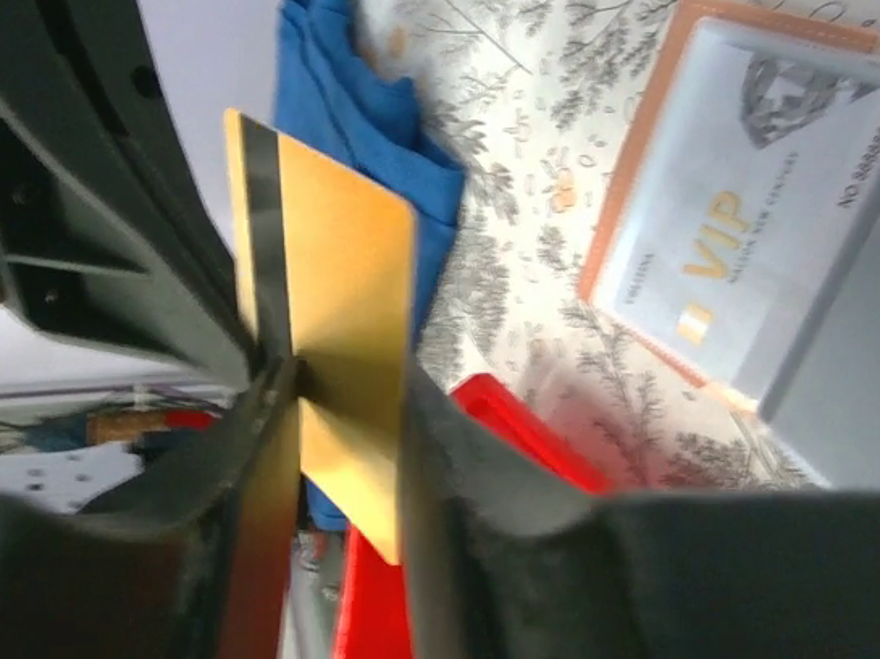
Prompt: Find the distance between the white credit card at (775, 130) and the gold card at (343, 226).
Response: 5.2in

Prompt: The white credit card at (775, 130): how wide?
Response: 2.4in

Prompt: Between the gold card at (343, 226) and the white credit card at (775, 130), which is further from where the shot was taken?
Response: the white credit card

